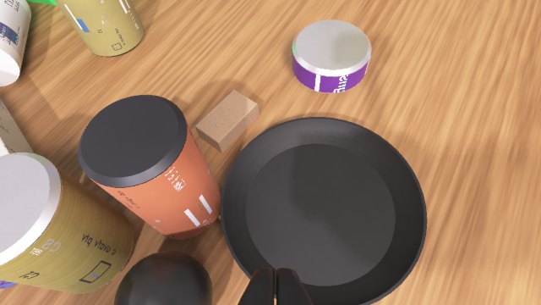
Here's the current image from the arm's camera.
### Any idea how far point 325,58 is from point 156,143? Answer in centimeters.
21 cm.

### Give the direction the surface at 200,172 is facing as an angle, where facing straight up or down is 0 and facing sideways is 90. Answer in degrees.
90°.

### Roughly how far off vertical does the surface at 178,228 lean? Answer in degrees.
0°.

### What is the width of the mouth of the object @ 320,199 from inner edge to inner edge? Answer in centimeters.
17 cm.

